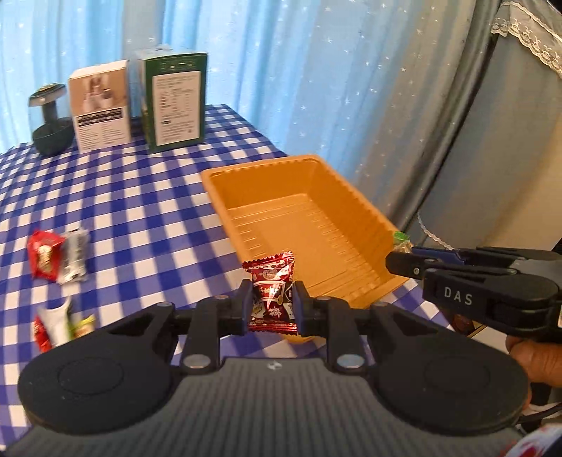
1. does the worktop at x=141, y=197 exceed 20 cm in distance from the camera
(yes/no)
yes
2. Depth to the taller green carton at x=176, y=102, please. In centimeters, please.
45.4 cm
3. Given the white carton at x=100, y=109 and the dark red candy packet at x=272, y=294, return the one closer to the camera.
the dark red candy packet
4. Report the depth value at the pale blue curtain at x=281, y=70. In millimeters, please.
765 mm
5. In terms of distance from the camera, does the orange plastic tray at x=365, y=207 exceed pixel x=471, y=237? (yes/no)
no
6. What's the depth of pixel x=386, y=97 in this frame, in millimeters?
937 mm
